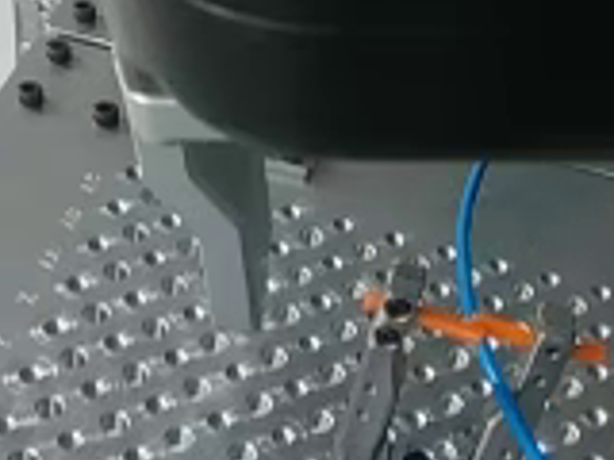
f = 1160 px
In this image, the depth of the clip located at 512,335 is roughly eighteen centimetres.
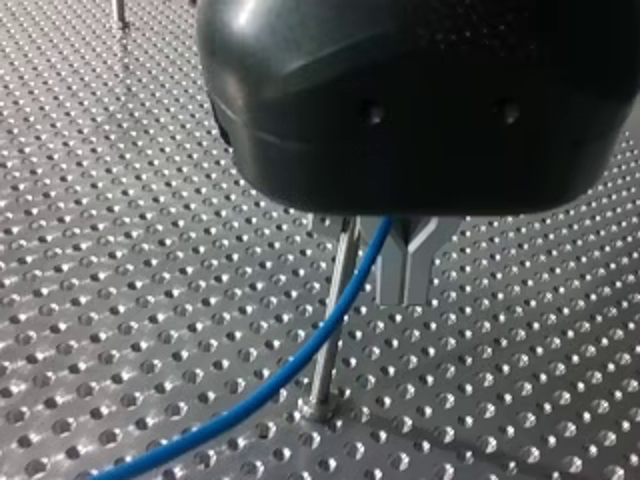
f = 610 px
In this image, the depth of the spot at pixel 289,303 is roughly thirty-four centimetres.
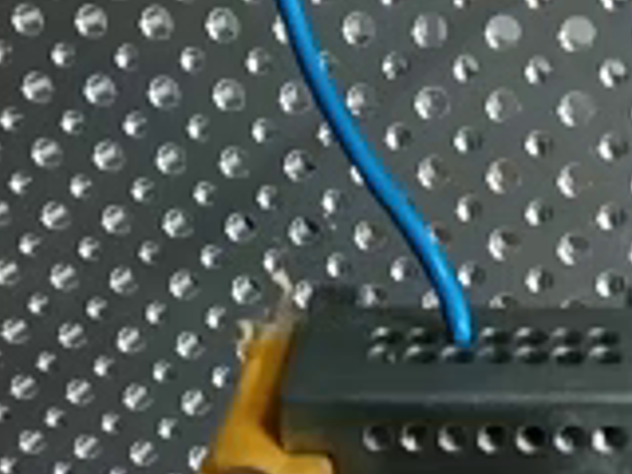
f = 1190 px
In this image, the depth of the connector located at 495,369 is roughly twelve centimetres.
